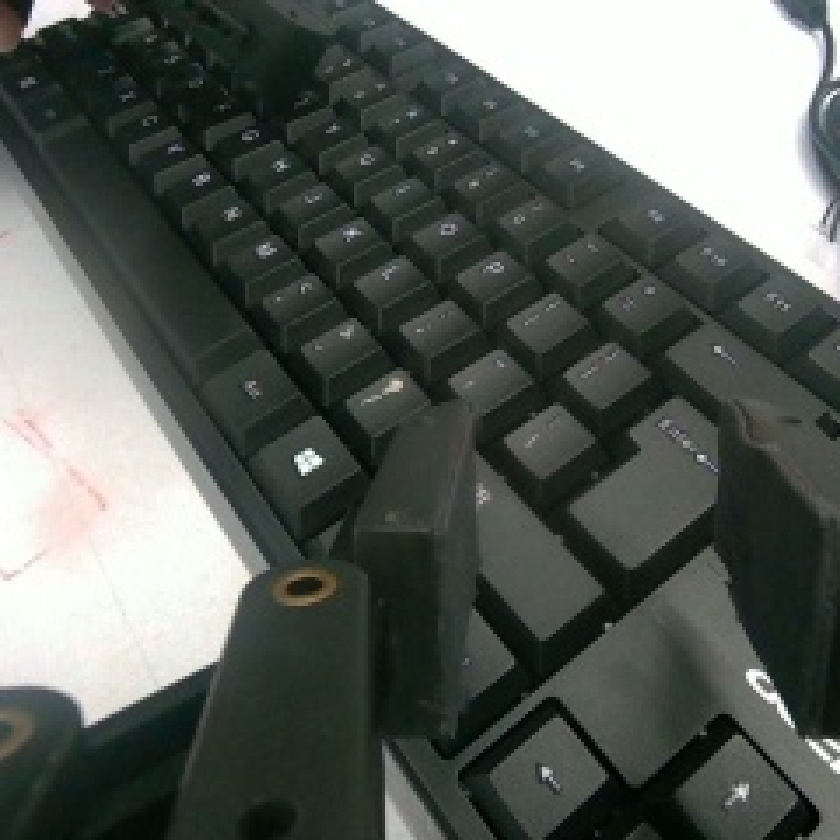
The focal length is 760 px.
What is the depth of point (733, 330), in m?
0.17
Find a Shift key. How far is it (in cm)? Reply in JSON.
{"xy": [642, 516], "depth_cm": 13.5}
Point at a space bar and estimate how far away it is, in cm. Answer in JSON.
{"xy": [201, 323], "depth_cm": 17.1}
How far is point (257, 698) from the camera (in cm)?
5.6
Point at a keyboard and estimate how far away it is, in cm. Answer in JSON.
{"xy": [369, 250], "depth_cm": 18.1}
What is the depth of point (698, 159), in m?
0.23
